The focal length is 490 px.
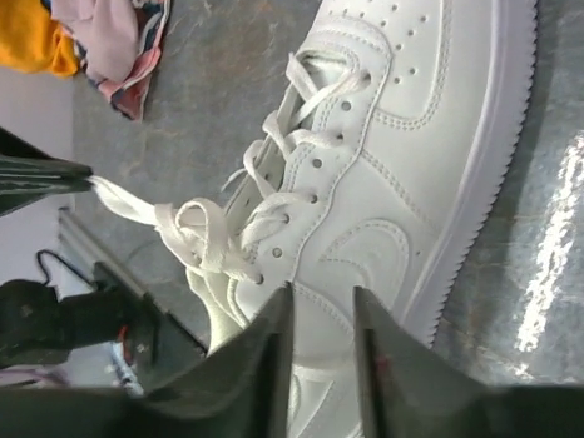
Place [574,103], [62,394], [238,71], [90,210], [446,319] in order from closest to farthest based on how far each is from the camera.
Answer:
[62,394] → [574,103] → [446,319] → [238,71] → [90,210]

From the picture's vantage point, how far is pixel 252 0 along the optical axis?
0.36m

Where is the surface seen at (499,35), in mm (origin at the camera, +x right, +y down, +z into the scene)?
(82, -72, 187)

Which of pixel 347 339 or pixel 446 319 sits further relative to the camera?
pixel 446 319

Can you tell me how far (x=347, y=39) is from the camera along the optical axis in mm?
195

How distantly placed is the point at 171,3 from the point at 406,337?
0.45 meters

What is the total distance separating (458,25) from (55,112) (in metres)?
0.74

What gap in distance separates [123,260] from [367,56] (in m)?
0.51

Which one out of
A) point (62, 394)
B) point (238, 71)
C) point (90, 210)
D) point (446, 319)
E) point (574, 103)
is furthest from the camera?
point (90, 210)

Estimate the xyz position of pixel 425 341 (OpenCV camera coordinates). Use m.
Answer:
(0.027, 0.024, 0.096)

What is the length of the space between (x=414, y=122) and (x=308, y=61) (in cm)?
5.4

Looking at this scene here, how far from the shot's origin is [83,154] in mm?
722

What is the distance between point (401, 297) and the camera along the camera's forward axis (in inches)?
8.26

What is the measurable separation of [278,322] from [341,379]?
0.10m

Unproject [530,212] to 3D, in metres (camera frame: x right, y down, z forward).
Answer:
(0.105, -0.003, 0.208)

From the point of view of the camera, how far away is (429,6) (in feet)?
0.61

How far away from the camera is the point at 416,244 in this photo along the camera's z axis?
8.01 inches

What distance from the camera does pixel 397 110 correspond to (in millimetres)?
193

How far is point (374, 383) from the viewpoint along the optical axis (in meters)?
0.10

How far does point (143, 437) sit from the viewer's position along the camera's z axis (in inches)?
1.82

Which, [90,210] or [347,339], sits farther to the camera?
[90,210]

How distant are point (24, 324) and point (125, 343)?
0.12 m

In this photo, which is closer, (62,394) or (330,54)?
(62,394)
